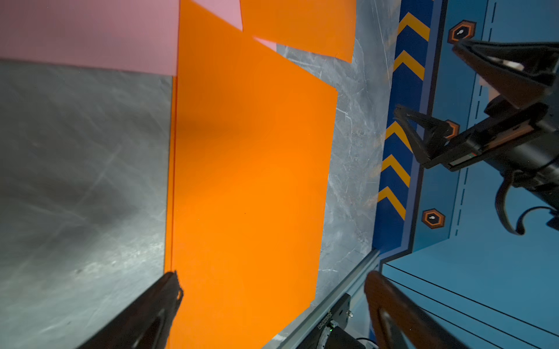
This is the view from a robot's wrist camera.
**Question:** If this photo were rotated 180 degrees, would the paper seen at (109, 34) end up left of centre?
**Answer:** No

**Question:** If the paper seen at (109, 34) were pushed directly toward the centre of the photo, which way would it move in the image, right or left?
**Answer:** Right

